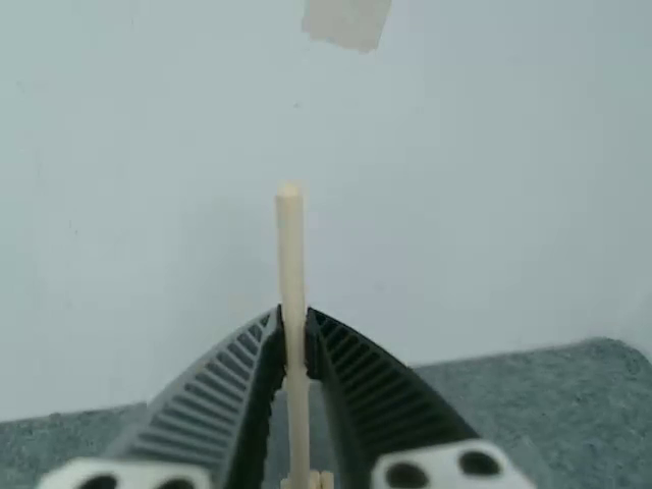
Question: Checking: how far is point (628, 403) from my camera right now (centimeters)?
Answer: 55.0

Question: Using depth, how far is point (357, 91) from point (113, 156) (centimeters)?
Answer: 16.5

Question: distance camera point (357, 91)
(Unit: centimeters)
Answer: 31.8

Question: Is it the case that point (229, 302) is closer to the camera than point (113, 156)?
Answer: No.

